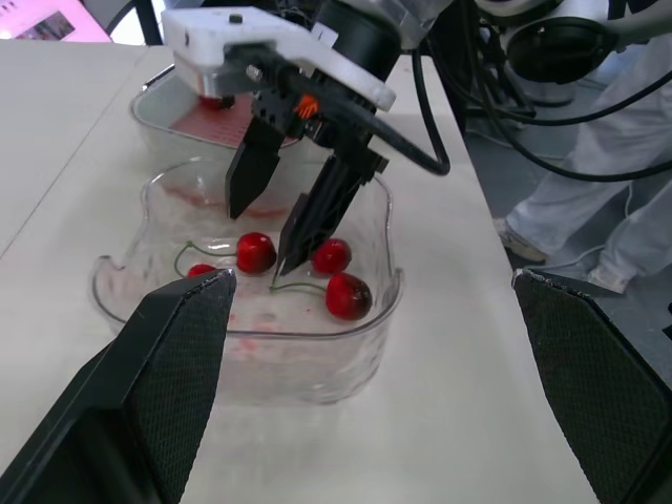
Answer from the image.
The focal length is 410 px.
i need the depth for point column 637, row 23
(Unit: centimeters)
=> 25.3 cm
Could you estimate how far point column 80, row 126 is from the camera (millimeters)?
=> 437 mm
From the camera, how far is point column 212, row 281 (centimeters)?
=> 8.8 cm
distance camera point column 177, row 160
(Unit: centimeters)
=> 32.2 cm
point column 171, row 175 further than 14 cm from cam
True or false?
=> true
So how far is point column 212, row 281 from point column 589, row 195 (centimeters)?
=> 129.1 cm
